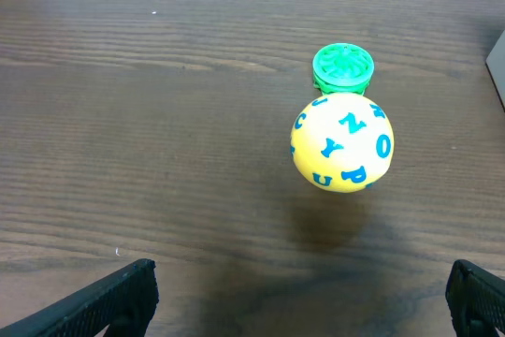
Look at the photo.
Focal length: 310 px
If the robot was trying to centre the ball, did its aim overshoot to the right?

no

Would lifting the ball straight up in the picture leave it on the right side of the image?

yes

